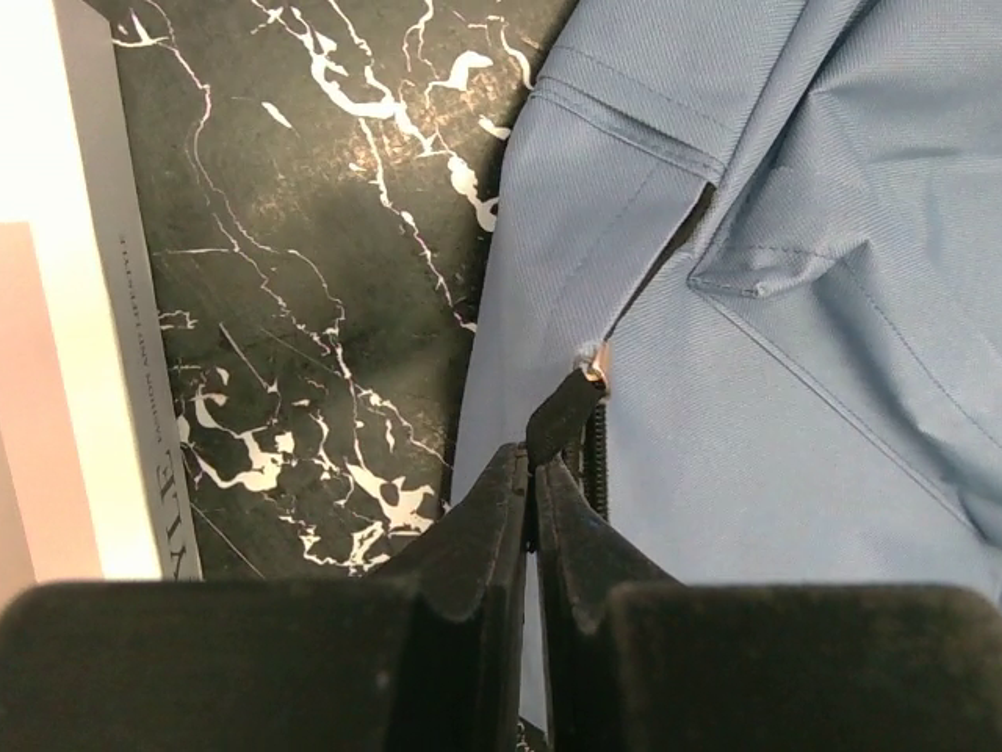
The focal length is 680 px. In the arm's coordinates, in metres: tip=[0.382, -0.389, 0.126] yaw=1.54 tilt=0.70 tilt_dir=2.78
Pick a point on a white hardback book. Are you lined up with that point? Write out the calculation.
White hardback book: at (100, 314)
Spot straight below the gripper: (475, 394)
Offset right in the image ≈ -0.100 m
Offset up in the image ≈ 0.029 m
Image right, in the arm's axes = (cos(yaw), sin(yaw)) = (cos(1.54), sin(1.54)) = (0.031, 1.000)
Image up, in the arm's axes = (-sin(yaw), cos(yaw)) = (-1.000, 0.031)
Move = offset right × image right + offset up × image up = -0.100 × (0.031, 1.000) + 0.029 × (-1.000, 0.031) = (-0.032, -0.099) m
New position = tip + move = (0.382, -0.389) + (-0.032, -0.099) = (0.350, -0.488) m
Length of the move = √((-0.032)² + (-0.099)²) = 0.104 m
Lined up (within 0.02 m)? 0.104 ≥ 0.02, so no
